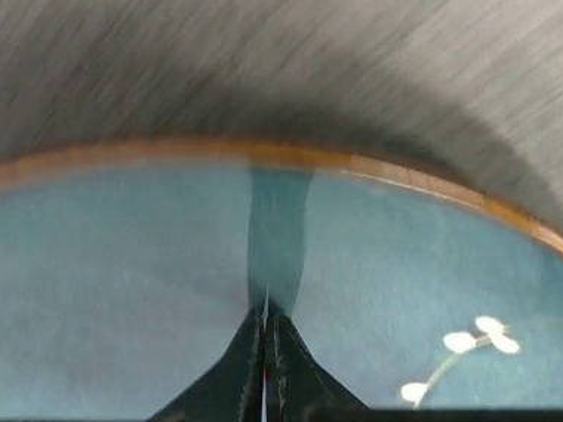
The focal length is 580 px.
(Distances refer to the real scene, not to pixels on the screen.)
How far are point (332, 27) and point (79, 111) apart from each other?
5.3 centimetres

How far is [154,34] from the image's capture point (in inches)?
4.22

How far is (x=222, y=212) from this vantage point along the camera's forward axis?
11.8 centimetres

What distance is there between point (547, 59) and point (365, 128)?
0.04 meters

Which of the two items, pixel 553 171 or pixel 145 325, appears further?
pixel 145 325

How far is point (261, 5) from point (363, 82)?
0.079 feet

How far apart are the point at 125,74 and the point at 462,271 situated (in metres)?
0.08

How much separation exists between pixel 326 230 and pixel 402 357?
5.6 cm

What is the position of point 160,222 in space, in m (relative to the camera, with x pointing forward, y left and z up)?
(0.120, 0.025, -0.003)

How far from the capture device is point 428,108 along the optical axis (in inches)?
4.59

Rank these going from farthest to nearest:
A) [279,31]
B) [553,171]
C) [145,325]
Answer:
[145,325]
[553,171]
[279,31]

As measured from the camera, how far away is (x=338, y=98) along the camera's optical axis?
0.379 feet

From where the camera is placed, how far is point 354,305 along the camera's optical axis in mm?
141

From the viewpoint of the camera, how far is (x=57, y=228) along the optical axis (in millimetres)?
119

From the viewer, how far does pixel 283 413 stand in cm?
8.1

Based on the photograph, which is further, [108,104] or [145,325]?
[145,325]

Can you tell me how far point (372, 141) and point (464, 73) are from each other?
2.2 cm

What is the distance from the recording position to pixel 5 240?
120 millimetres

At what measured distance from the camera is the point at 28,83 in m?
0.11

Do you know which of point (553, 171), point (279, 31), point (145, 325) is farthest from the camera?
point (145, 325)

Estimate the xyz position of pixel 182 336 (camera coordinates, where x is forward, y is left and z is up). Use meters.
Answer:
(0.153, 0.026, -0.034)

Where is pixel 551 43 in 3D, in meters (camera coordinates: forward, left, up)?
(0.107, -0.049, 0.030)
